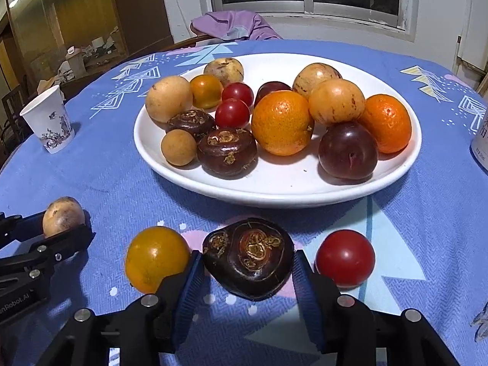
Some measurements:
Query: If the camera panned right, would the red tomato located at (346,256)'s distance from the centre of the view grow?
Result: no
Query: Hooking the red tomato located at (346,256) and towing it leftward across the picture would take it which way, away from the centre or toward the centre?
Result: toward the centre
